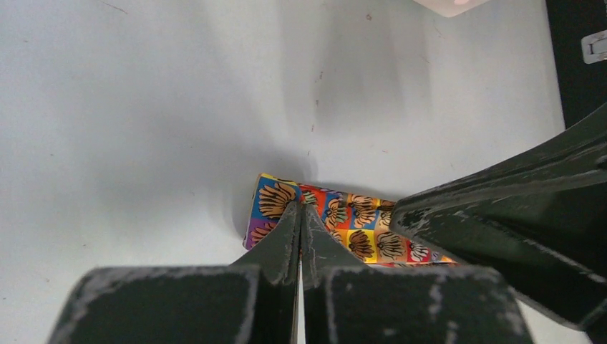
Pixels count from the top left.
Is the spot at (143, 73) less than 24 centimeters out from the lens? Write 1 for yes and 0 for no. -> 1
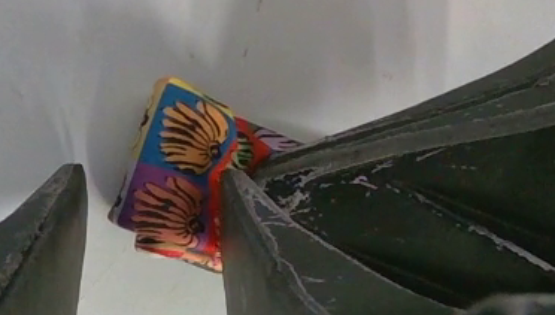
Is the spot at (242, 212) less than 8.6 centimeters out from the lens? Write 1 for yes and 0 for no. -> 0
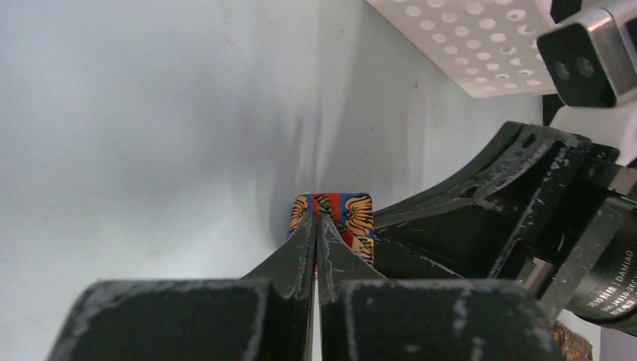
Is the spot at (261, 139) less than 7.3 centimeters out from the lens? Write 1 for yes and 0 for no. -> 0
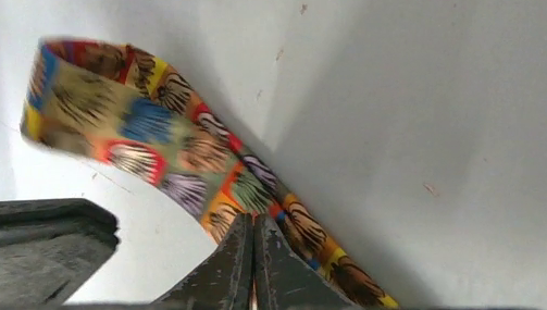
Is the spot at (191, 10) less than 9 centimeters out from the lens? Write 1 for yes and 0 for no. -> 0
